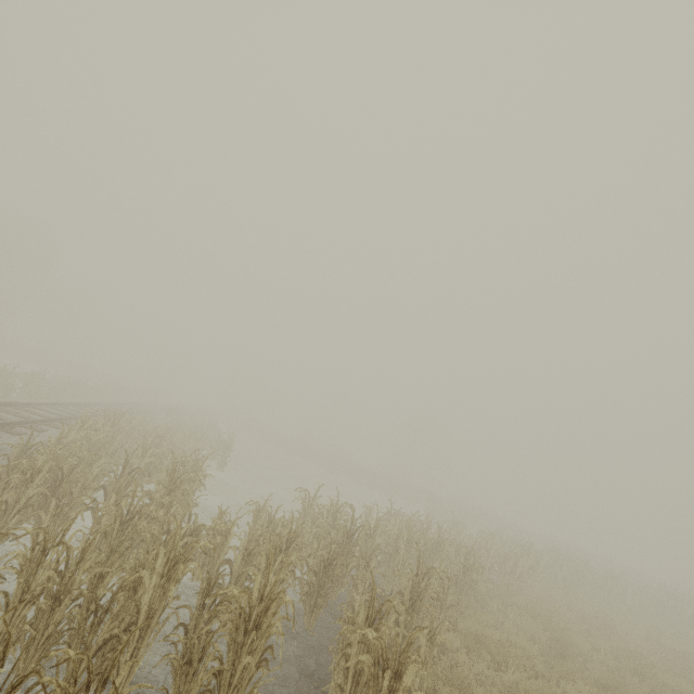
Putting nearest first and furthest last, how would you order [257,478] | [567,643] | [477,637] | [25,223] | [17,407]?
[477,637]
[567,643]
[17,407]
[257,478]
[25,223]

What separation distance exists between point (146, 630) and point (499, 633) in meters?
8.72

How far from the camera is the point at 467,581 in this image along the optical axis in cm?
988

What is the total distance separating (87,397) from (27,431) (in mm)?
20385

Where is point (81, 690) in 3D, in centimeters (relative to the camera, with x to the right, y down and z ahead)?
(-280, 362, 366)

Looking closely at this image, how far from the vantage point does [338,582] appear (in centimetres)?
850

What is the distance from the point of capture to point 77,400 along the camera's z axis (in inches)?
817

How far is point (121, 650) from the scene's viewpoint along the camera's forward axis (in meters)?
2.84

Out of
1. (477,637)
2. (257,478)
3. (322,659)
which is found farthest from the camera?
(257,478)

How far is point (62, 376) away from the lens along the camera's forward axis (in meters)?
24.1

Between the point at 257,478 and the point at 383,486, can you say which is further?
the point at 383,486

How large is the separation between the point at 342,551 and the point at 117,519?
518 centimetres

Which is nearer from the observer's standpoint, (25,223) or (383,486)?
(383,486)

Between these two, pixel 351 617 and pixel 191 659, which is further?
pixel 351 617
